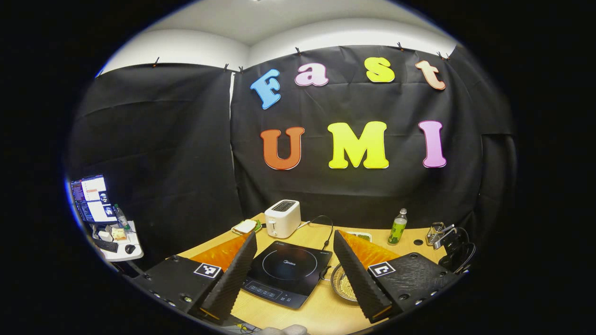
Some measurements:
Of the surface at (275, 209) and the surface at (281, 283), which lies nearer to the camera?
the surface at (281, 283)
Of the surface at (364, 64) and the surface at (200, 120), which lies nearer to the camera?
the surface at (364, 64)
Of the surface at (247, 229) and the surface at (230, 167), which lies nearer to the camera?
the surface at (247, 229)
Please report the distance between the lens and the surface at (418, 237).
47.4 cm
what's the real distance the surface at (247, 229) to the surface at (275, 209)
19.5 cm
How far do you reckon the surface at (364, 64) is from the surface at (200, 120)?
118.6 cm
